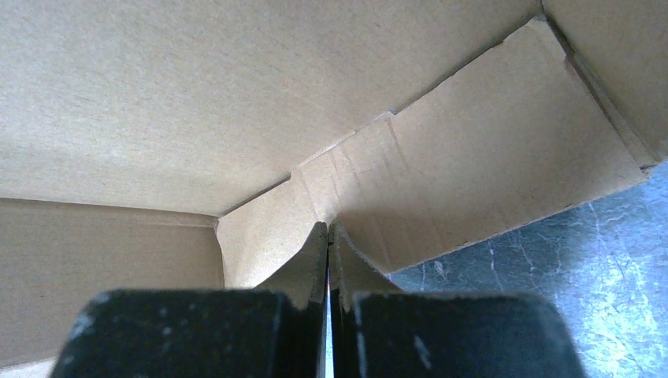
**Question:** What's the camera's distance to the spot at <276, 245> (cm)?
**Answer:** 15.6cm

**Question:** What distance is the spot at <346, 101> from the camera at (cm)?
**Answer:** 10.9cm

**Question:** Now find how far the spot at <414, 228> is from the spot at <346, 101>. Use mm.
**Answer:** 50mm

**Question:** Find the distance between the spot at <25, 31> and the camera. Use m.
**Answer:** 0.065m

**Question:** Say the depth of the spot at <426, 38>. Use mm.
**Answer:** 91mm

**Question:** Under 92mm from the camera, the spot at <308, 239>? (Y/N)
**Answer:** N

